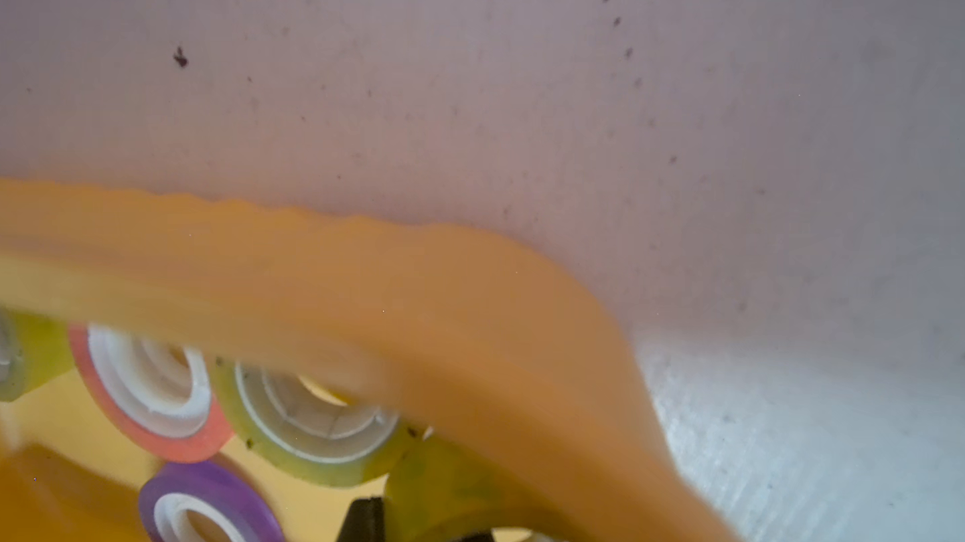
For the slowest grab of the coral roll located at (151, 399), should the gripper parked at the left or right edge of the picture be used? -> right
Would the left arm have the shorter reach to the coral roll located at (151, 399), if arms stood at the photo's left and right edges? -> yes
